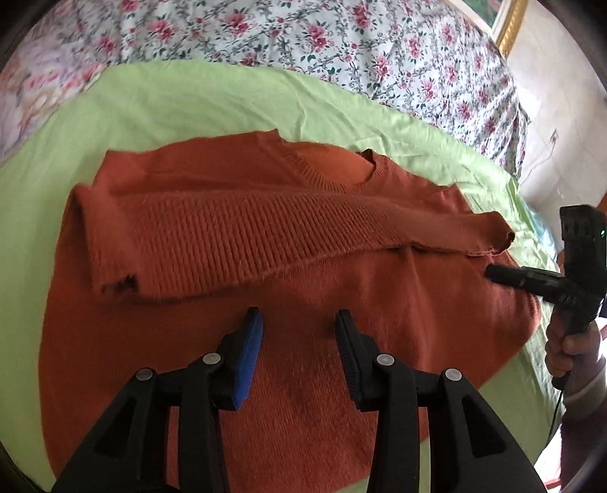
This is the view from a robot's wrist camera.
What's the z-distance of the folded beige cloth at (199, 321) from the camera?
can't see any folded beige cloth
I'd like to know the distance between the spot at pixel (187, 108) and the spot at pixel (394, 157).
about 32.0 centimeters
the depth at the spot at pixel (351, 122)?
about 33.6 centimeters
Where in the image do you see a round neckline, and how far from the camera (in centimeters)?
(334, 167), 25.1 centimeters
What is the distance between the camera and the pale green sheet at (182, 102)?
about 24.1 centimeters
